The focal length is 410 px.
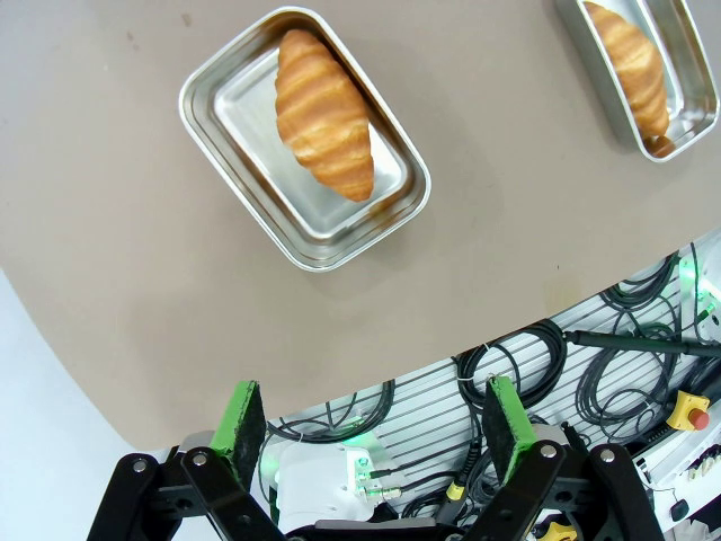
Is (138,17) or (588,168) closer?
(138,17)

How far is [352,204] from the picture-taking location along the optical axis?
35.3cm

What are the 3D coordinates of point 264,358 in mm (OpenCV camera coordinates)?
(-102, 88, 419)

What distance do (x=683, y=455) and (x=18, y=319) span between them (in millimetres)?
1280

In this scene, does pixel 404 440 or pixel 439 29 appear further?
pixel 404 440

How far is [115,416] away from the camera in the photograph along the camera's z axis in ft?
1.515

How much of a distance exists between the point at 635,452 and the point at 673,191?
2.113ft

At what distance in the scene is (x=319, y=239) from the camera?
366 mm

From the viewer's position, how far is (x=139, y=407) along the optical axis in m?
0.453

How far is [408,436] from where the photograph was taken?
25.53 inches

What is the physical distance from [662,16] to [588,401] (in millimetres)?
618

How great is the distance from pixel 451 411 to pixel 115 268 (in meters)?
0.527

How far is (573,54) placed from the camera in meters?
0.295

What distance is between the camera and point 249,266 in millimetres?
376

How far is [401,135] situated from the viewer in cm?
28.1

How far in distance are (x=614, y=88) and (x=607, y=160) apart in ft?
0.288

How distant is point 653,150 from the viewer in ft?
1.001

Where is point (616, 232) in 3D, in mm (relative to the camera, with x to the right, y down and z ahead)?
(267, -45, 366)

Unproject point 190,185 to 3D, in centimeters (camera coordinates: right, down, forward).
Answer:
(-15.4, -8.2, 34.2)

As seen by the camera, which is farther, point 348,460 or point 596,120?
point 348,460

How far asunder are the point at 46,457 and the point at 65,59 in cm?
60.0
